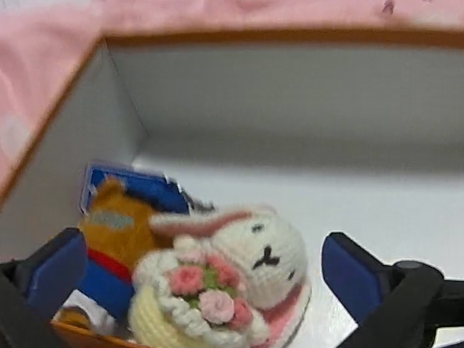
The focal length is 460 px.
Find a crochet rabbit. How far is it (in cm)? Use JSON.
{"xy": [266, 249], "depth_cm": 25.4}
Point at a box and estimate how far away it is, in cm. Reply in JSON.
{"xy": [406, 140], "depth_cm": 33.2}
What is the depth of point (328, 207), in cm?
32.2
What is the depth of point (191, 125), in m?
0.388
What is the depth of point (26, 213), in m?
0.265
